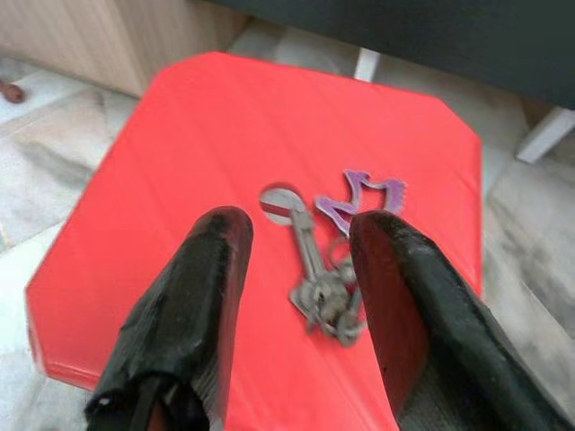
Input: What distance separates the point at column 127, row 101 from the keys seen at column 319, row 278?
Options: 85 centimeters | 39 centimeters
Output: 85 centimeters
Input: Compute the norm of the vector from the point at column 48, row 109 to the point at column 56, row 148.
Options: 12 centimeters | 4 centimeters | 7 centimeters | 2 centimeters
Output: 12 centimeters
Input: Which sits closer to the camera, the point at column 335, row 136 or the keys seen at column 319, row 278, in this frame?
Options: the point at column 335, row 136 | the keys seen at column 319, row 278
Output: the keys seen at column 319, row 278
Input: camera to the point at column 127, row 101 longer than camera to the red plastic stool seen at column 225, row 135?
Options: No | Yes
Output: Yes
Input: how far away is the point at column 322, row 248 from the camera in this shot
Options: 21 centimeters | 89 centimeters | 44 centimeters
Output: 21 centimeters
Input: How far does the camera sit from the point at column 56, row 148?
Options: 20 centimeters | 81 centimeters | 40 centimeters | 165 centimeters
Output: 81 centimeters
